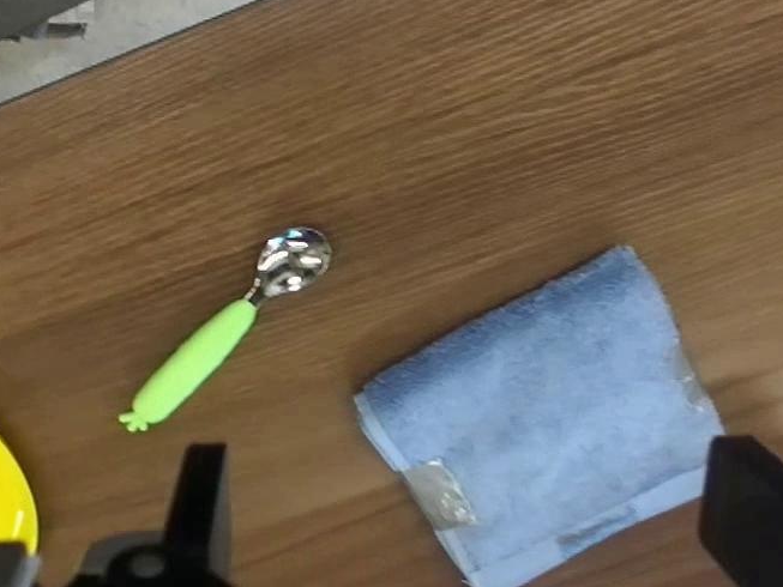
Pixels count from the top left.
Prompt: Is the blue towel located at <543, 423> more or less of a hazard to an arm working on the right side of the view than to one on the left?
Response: more

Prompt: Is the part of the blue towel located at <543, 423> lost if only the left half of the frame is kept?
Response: yes

